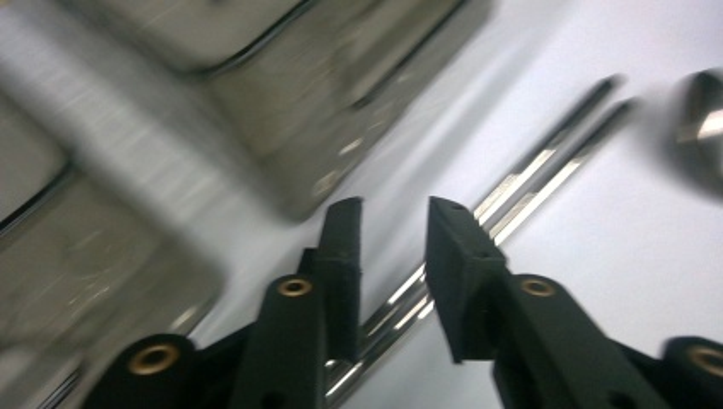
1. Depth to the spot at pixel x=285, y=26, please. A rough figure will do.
About 0.08 m.
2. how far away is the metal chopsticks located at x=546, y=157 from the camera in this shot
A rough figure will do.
About 0.14 m.
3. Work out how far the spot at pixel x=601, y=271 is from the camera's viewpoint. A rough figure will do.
About 0.12 m.
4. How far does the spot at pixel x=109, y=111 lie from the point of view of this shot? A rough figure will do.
About 0.17 m.
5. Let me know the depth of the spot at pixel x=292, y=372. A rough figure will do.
About 0.05 m.
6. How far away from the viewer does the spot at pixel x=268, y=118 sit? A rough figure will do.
About 0.09 m.
